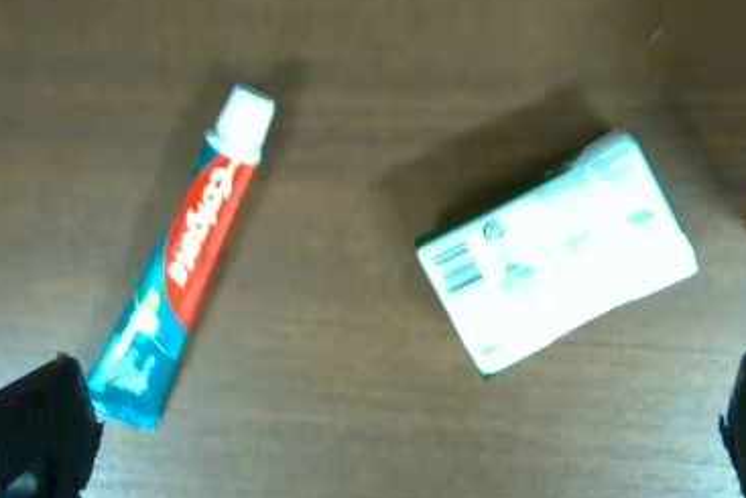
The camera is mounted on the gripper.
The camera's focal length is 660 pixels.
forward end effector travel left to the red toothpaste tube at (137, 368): 12.0 centimetres
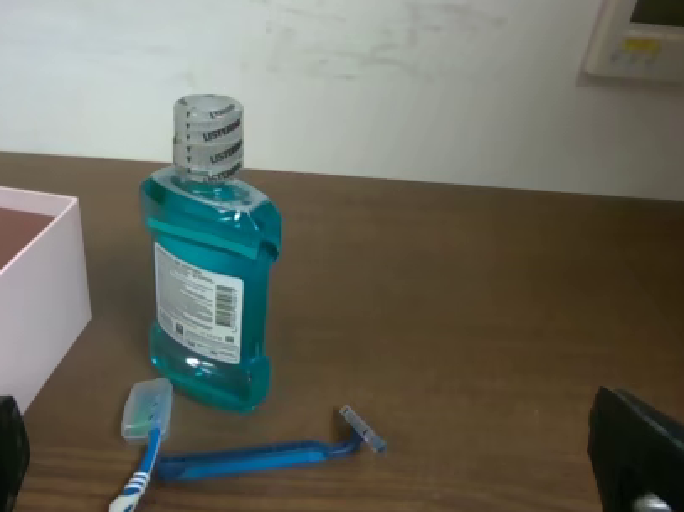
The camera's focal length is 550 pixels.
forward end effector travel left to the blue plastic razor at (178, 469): 12.2 centimetres
